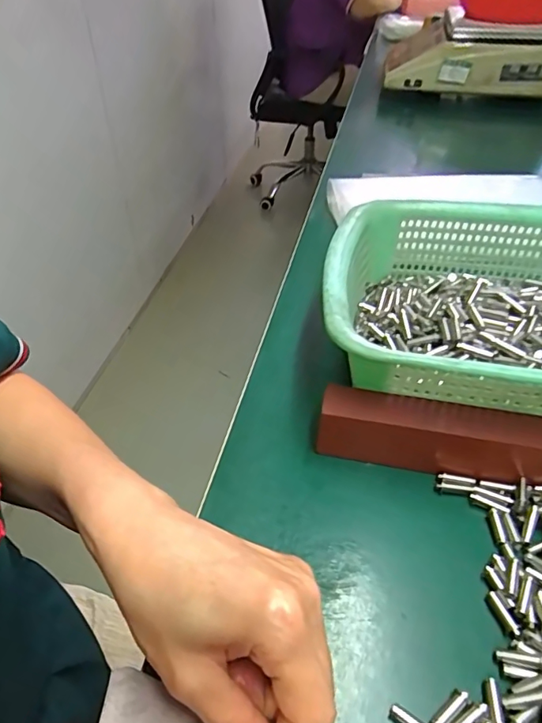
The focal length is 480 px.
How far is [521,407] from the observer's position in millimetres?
283

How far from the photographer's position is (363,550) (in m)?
0.266

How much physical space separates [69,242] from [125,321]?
1.267ft

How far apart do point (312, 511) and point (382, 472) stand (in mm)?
51

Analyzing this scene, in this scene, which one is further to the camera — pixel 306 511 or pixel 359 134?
pixel 359 134

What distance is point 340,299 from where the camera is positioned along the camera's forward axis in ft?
0.998

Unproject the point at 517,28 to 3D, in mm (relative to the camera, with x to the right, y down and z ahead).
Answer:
(412, -553, 900)

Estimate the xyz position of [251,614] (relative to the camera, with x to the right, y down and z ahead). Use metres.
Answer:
(-0.007, 0.088, 0.159)

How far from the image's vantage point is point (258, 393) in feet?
1.100

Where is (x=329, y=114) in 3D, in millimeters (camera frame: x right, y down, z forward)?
(260, -1115, 2364)

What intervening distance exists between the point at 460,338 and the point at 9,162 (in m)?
2.055

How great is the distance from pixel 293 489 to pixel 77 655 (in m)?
0.204

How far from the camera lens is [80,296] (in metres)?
2.119

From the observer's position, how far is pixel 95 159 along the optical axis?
1.811 meters

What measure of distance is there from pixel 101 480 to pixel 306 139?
2.683m

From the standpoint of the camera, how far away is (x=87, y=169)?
182.4 cm

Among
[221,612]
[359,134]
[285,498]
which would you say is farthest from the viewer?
[359,134]

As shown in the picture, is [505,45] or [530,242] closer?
[530,242]

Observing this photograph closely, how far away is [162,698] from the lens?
18.9 centimetres

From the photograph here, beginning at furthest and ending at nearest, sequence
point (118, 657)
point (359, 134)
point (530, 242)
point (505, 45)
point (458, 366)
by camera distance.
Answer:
1. point (359, 134)
2. point (505, 45)
3. point (530, 242)
4. point (118, 657)
5. point (458, 366)

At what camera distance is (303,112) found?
94.48 inches

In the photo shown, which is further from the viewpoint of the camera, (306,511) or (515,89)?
(515,89)

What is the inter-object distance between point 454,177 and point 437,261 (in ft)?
0.664
